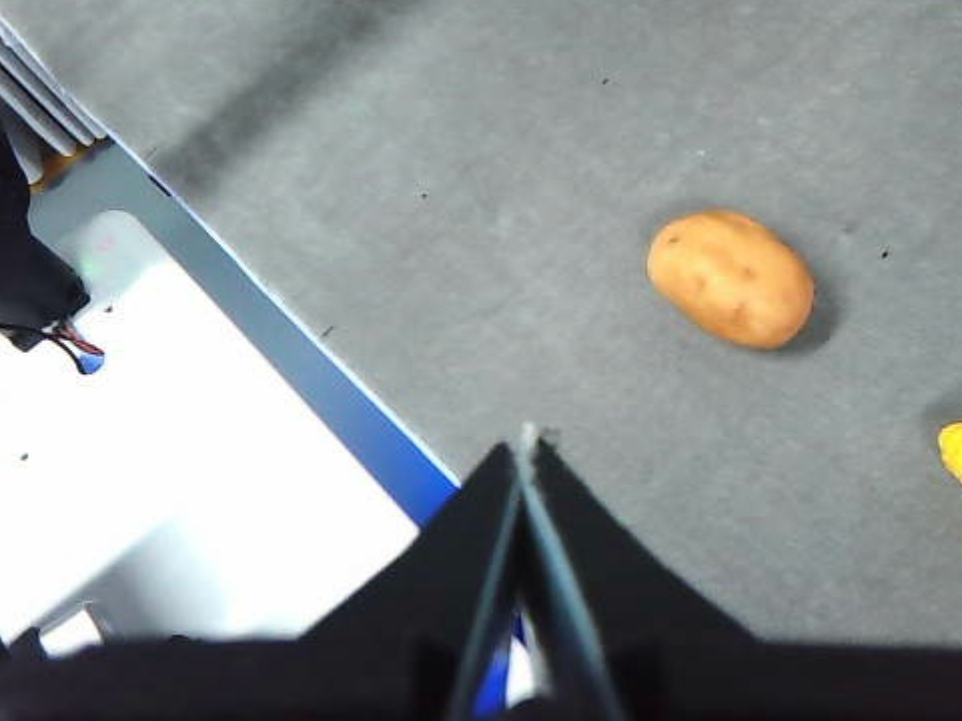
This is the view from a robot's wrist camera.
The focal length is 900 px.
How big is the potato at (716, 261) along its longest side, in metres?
0.09
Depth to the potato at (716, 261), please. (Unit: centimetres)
47
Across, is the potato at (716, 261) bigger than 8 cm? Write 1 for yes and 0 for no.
0
